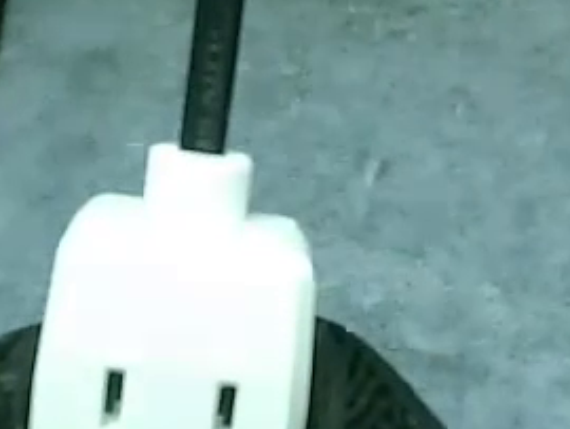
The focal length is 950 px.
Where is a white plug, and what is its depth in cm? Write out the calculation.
Location: (174, 353)
Endpoints: (35, 380), (305, 415)
Size in the image = √((305 - 35)² + (415 - 380)²) = 272 px
Actual size ≈ 3.3 cm
Depth = focal length · actual size / size in the image = 950 · 3.3 / 272 = 11.5 cm
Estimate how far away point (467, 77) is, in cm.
19.6
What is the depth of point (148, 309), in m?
0.12
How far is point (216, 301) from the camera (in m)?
0.12
